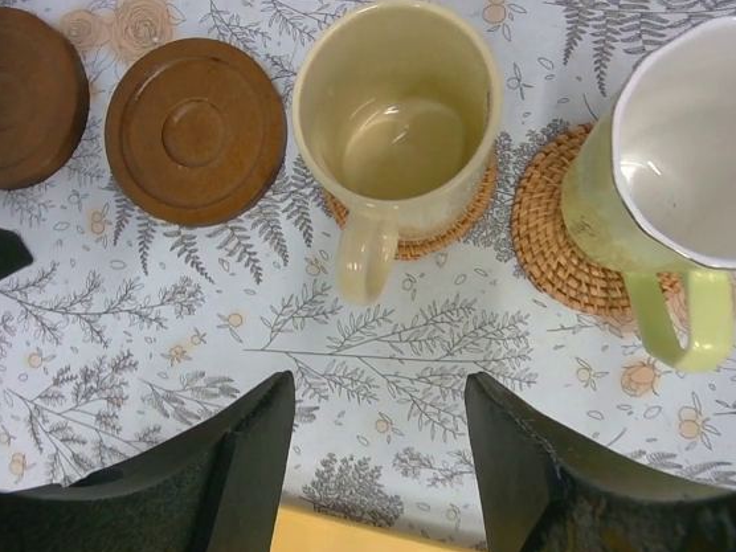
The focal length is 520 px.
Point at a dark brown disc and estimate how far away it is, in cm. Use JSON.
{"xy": [196, 117], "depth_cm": 30.4}
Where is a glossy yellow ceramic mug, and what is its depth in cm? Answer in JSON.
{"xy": [396, 102], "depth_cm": 27.5}
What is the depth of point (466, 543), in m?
0.296
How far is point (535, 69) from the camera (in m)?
0.289
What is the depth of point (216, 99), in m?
0.300
